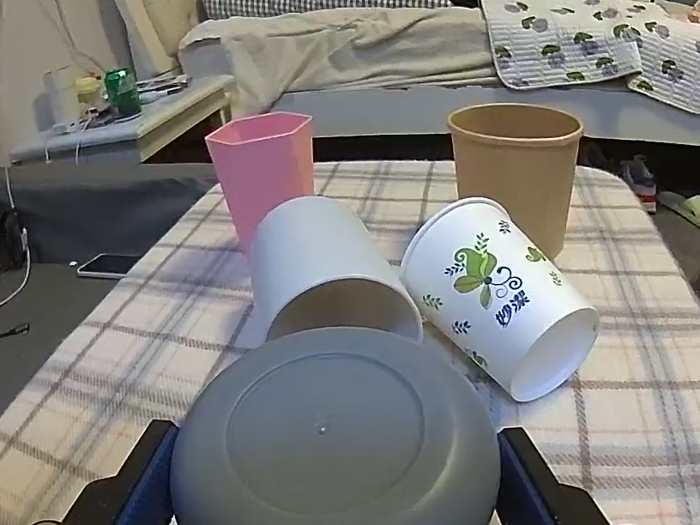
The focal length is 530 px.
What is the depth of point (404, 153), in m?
1.417
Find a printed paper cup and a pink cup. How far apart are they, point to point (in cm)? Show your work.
Printed paper cup: at (498, 300), depth ≈ 21.3 cm
Pink cup: at (264, 174), depth ≈ 31.4 cm
Gap across the image ≈ 13.4 cm
Depth gap = 31.4 - 21.3 = 10.1 cm
Distance = √(gap across the image² + depth gap²) = √(13.4² + 10.1²) = 16.8 cm
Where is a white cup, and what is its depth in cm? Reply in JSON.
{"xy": [327, 274], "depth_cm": 21.0}
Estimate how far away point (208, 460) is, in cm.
9.8
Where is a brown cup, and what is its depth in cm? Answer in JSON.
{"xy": [515, 174], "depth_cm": 28.9}
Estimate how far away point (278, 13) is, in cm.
141.1
